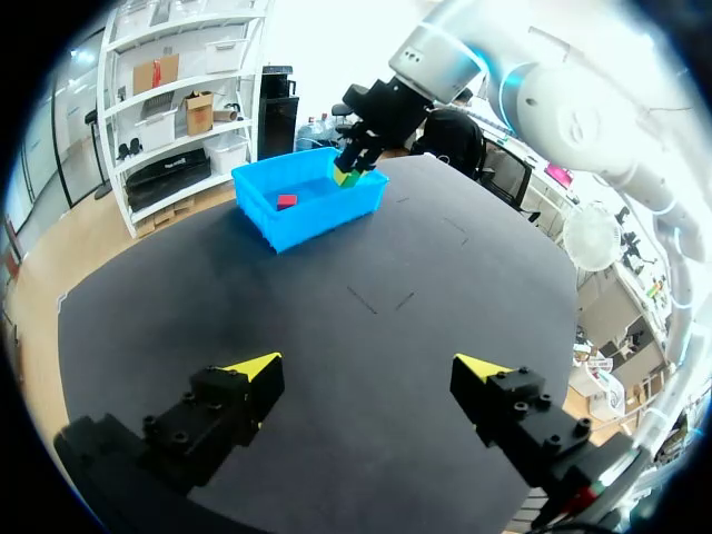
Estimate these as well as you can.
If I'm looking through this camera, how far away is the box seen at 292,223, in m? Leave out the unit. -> 0.297
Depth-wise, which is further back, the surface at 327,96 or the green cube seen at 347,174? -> surface at 327,96
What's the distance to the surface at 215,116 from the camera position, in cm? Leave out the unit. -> 113.9
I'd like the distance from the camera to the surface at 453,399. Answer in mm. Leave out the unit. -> 227
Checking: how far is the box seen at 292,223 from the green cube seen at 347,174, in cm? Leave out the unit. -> 11.3
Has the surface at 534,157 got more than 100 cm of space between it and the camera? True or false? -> True.
